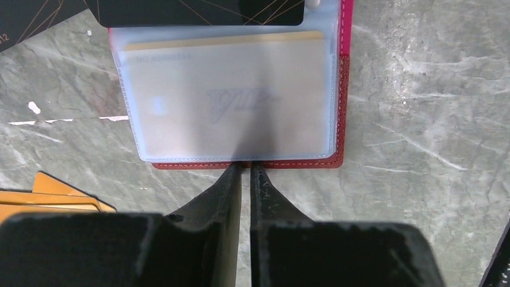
Centering the tool tip on the black card at (130, 2) calls for a sideways translation of 4.3 cm to the left.
Distance from the fingertips to the black box at (32, 4): 12.3 cm.
